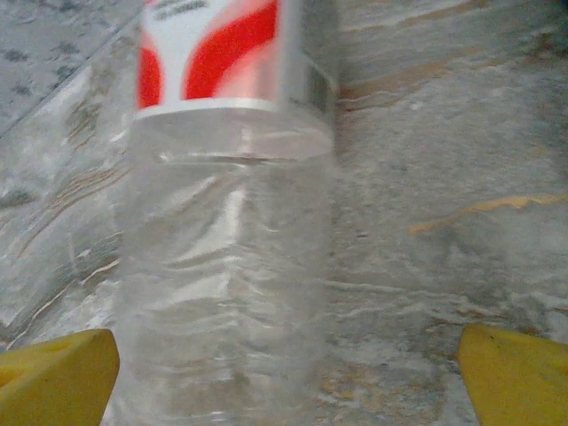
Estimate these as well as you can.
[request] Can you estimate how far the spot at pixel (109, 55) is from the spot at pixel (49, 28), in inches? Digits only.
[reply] 1.6
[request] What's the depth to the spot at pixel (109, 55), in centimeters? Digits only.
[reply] 20.4
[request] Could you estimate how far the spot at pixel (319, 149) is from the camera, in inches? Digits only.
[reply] 5.4
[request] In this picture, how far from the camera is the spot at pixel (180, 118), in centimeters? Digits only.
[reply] 10.2
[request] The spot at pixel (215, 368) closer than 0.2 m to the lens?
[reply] Yes.
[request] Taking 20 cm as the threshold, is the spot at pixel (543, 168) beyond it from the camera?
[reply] No.
